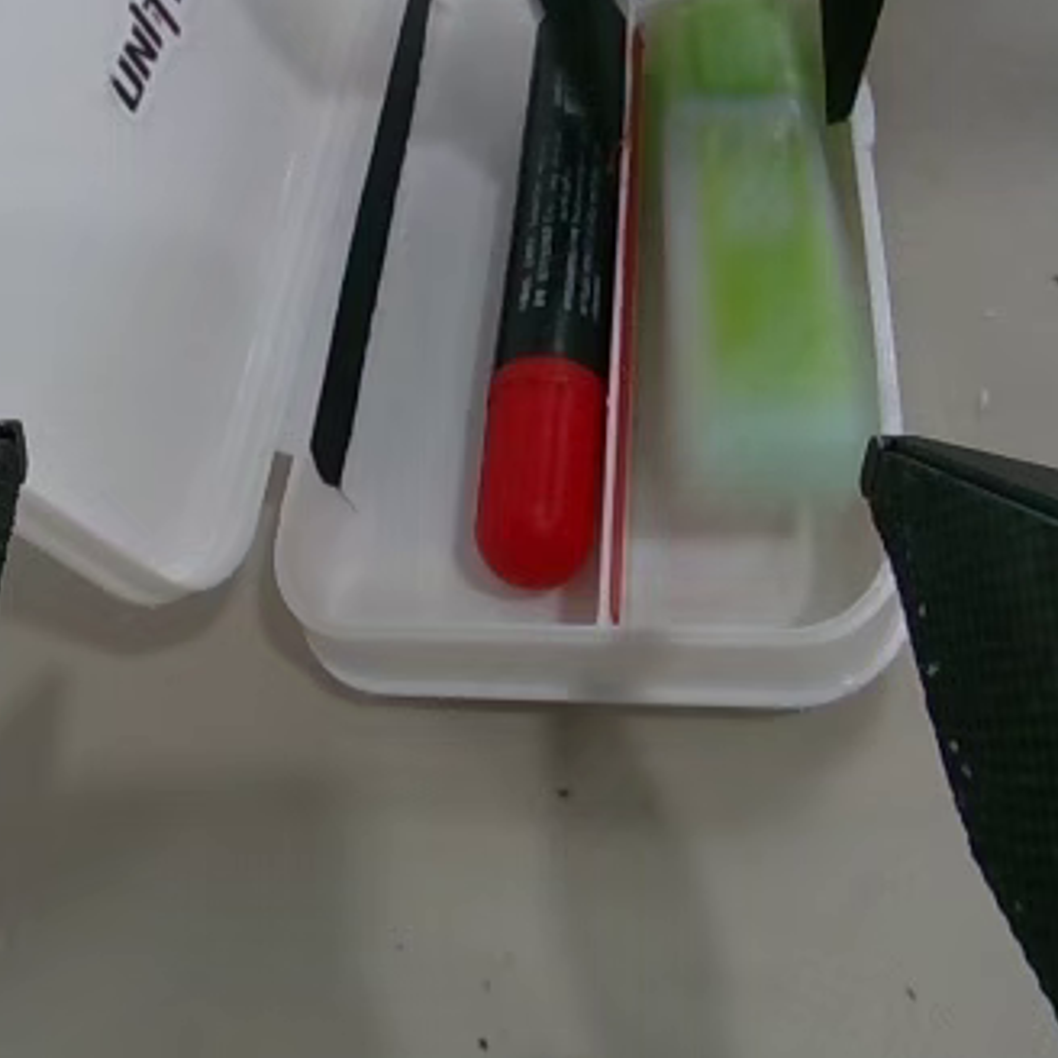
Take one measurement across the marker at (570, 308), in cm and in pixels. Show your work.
True size ≈ 1.5 cm
Edge pixels: (504, 304), (607, 311)
Size in the image = √((607 − 504)² + (311 − 304)²) = 103 px
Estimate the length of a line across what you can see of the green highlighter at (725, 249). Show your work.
True size ≈ 2.6 cm
Edge pixels: (661, 254), (842, 241)
Size in the image = √((842 − 661)² + (254 − 241)²) = 181 px
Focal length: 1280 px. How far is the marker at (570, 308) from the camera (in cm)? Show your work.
Depth = focal length × true size / size in the image = 1280 × 1.5 / 103 = 18.6 cm
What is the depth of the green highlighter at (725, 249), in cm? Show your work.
Depth = focal length × true size / size in the image = 1280 × 2.6 / 181 = 18.4 cm
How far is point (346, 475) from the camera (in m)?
0.191
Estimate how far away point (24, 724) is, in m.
0.186
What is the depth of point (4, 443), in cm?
10.3
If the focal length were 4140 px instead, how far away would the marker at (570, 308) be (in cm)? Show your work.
Depth = focal length × true size / size in the image = 4140 × 1.5 / 103 = 60.3 cm
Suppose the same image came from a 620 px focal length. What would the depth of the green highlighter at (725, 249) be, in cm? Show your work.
Depth = focal length × true size / size in the image = 620 × 2.6 / 181 = 8.9 cm
